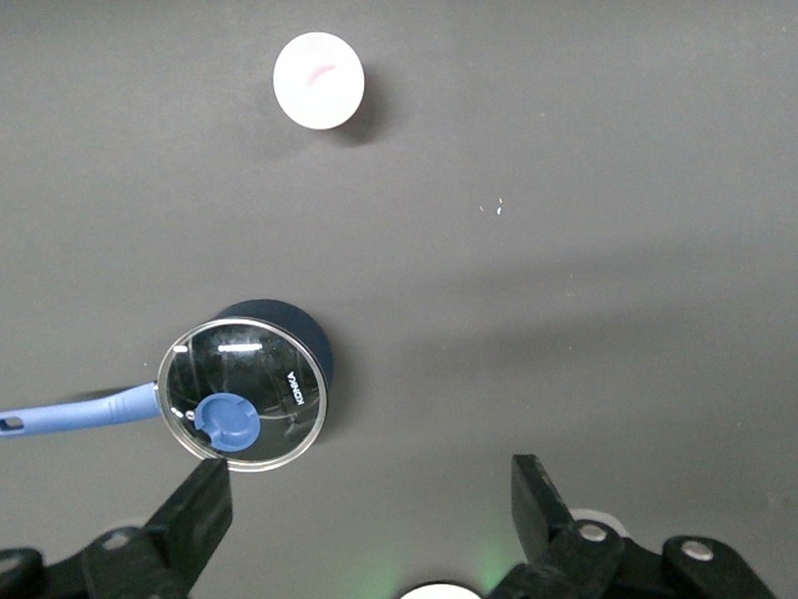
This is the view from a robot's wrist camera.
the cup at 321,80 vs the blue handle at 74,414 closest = The cup
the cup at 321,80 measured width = 77 millimeters
